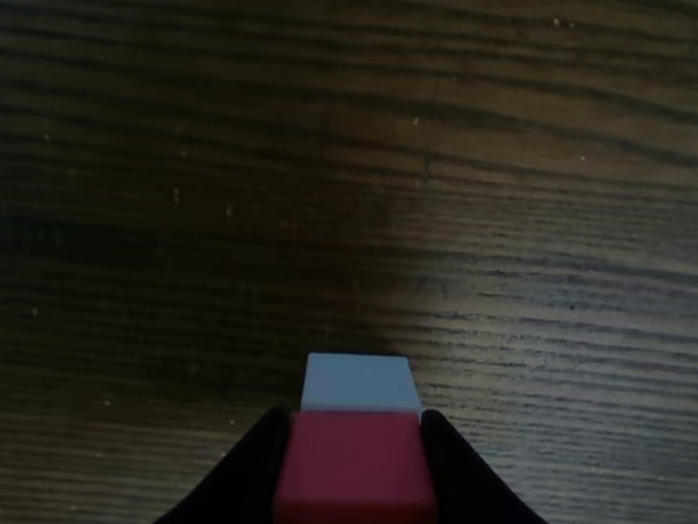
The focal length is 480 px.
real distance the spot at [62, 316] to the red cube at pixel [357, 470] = 3in.
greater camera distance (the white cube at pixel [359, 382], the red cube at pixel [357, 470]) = The white cube.
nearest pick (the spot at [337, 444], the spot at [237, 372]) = The spot at [337, 444].
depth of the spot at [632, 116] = 4in.
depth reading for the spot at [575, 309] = 5in.
